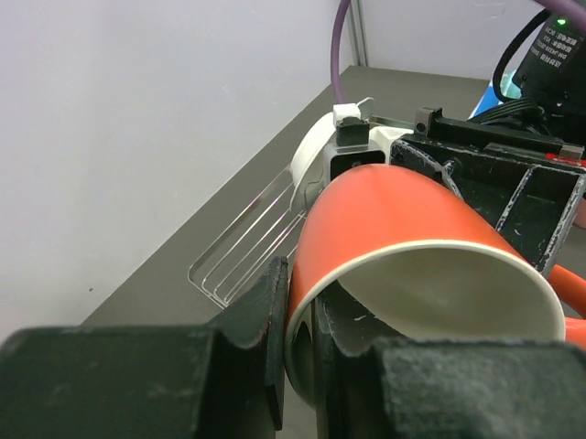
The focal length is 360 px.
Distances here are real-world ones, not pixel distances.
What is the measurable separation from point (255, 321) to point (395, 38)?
3.166 ft

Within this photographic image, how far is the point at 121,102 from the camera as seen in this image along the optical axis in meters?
0.562

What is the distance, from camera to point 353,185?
15.5 centimetres

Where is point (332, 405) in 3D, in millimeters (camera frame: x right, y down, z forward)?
(6, 34, 64)

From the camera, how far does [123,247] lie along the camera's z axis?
64.9 cm

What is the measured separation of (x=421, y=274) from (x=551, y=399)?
0.133 m

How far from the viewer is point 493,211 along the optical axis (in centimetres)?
18.3

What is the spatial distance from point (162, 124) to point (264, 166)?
9.15 inches

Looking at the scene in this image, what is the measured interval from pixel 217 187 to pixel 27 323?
407 millimetres

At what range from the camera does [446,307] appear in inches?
5.85

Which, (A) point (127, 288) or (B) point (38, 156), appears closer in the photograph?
(B) point (38, 156)

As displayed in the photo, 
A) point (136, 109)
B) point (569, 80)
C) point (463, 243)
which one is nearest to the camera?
point (463, 243)

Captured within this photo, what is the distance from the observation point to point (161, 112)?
0.618 metres

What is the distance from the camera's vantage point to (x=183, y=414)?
33mm

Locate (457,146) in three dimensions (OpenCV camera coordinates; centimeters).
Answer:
(9.3, -4.3, 20.6)

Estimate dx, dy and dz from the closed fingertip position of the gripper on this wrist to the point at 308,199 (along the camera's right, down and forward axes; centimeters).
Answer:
(1.6, -5.3, 44.4)

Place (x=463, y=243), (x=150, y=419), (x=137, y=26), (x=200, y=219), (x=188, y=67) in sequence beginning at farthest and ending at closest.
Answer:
(x=200, y=219)
(x=188, y=67)
(x=137, y=26)
(x=463, y=243)
(x=150, y=419)

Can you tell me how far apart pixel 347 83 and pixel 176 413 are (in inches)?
37.99

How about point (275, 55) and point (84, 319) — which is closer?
point (84, 319)

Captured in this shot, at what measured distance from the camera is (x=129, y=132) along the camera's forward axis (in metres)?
0.587

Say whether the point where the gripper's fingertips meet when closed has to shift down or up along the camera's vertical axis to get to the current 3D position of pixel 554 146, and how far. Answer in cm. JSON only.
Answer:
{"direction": "up", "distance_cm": 5.7}

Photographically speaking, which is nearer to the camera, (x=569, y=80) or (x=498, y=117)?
(x=569, y=80)

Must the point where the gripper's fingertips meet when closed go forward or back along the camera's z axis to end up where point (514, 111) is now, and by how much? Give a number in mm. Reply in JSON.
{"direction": "forward", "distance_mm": 92}

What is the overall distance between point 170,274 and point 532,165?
1.971 ft

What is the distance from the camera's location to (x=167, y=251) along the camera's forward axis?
694mm

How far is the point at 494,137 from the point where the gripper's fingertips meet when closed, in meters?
0.138

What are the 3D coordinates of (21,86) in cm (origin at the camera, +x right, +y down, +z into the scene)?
(-36.0, -17.4, 46.1)
